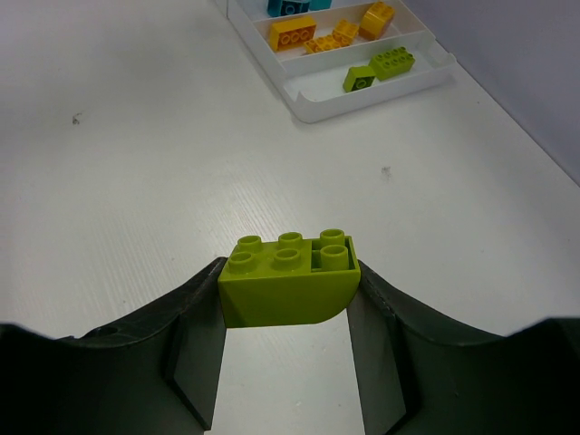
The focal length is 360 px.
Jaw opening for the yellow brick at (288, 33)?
0.035 metres
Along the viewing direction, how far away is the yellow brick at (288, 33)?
0.483 metres
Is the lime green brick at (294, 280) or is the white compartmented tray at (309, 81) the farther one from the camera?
the white compartmented tray
